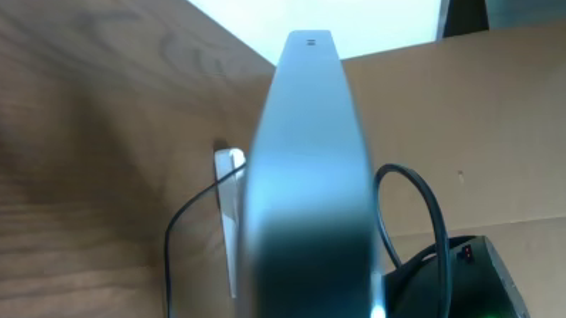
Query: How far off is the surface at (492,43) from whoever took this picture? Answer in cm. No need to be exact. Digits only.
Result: 97
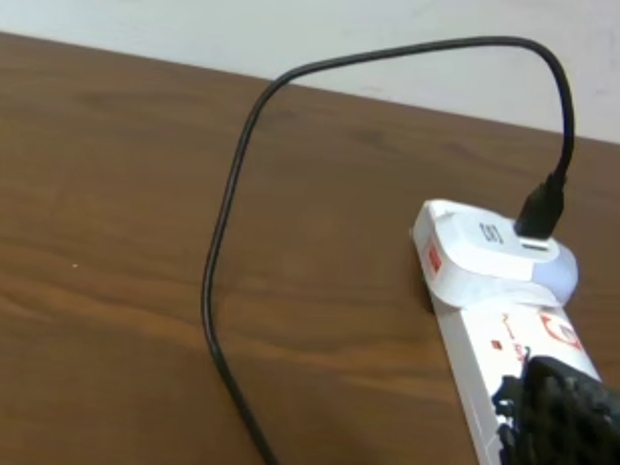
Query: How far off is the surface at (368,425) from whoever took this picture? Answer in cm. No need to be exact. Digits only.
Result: 30
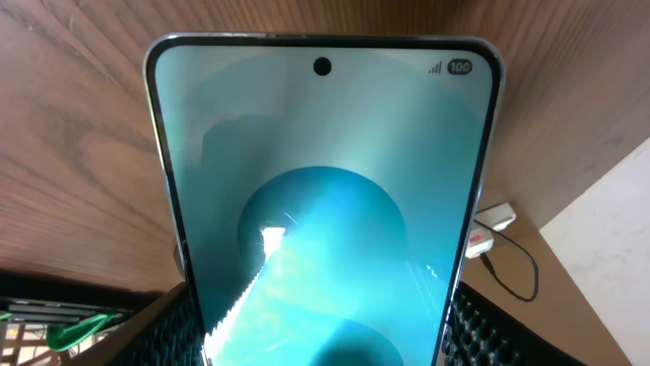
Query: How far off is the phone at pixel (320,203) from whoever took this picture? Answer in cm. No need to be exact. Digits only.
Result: 8
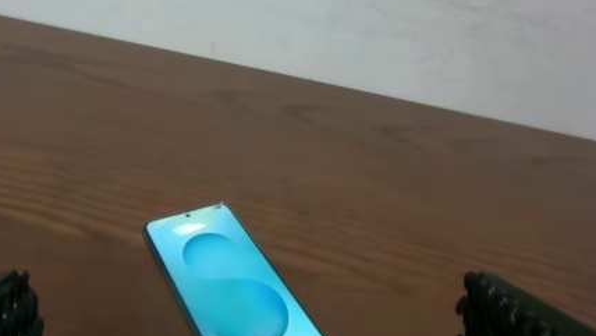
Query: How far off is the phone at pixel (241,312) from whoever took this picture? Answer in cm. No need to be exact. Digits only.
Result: 28
